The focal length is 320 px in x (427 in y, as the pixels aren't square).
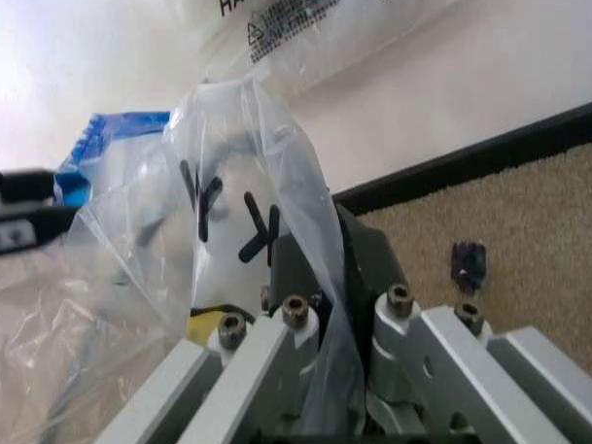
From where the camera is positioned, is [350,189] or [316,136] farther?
[350,189]

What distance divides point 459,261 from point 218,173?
0.395 metres

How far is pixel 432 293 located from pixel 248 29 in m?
0.359

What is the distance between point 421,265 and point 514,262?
116 millimetres

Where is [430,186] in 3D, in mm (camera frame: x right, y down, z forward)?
(214, -43, 505)

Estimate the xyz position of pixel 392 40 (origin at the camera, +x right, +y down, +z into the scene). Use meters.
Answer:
(0.106, -0.150, 0.348)

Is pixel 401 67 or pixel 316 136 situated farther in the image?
pixel 316 136

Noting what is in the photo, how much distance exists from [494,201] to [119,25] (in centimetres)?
55.6

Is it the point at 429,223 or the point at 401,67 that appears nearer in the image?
the point at 401,67

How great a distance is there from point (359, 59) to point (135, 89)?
0.341 m

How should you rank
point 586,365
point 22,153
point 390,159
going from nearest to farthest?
point 586,365
point 390,159
point 22,153

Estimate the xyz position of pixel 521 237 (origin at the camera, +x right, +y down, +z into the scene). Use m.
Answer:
(0.300, 0.015, 0.421)

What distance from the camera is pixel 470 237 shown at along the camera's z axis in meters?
0.458

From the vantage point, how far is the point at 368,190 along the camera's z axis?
1.750 ft

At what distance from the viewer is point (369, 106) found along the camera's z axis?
0.441 metres

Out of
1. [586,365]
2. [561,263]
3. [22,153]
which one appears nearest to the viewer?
[586,365]

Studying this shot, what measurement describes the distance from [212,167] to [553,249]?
0.441 meters

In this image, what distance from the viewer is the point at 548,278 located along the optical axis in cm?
38.9

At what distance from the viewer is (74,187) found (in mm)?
216

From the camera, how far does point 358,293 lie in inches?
3.82

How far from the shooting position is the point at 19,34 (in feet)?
1.476

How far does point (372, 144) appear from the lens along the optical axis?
481mm

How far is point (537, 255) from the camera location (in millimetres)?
404
